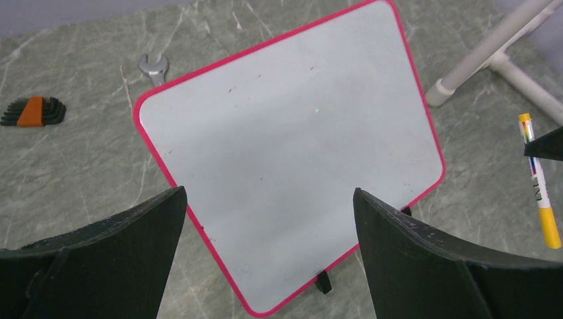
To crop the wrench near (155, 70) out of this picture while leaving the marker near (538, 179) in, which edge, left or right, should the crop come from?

left

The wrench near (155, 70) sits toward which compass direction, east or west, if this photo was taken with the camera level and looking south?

east

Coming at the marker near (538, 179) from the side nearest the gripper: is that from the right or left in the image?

left

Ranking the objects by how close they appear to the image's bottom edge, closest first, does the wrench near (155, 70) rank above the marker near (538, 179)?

no

